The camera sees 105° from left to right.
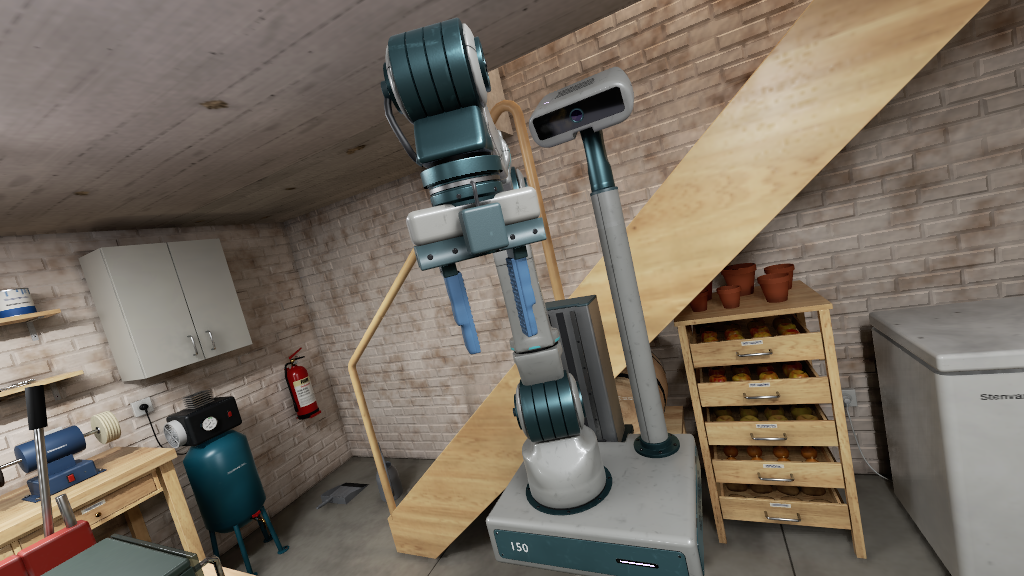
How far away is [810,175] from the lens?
3.554 feet

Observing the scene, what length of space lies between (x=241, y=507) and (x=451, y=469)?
1336 mm

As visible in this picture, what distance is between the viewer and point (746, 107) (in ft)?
3.648

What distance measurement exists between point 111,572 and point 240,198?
205.3 centimetres

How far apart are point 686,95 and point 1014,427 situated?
1.637 meters

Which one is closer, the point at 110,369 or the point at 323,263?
the point at 110,369

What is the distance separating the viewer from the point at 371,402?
3.191 metres

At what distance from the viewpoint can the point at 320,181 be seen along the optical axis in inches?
89.09

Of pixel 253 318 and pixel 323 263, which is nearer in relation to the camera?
pixel 253 318

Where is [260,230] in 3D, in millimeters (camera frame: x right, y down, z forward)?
(-1921, -439, 3011)

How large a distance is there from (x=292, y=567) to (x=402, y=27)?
2.689 m

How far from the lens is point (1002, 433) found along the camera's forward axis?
113.9 centimetres

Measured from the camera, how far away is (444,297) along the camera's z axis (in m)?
2.691

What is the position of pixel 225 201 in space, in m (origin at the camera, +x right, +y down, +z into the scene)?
(-1.604, -0.484, 2.208)

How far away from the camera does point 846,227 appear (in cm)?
173.8

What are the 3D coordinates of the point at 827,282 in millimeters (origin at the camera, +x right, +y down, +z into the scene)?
(1444, -25, 1804)

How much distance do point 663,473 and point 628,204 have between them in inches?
63.70

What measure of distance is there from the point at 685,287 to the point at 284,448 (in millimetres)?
3011

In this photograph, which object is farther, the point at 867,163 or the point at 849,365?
the point at 849,365

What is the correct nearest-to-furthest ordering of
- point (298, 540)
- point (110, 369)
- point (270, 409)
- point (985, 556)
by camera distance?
point (985, 556)
point (110, 369)
point (298, 540)
point (270, 409)

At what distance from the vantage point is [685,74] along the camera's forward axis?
73.68 inches

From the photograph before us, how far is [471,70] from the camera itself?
0.299m

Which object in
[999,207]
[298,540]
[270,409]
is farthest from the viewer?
[270,409]
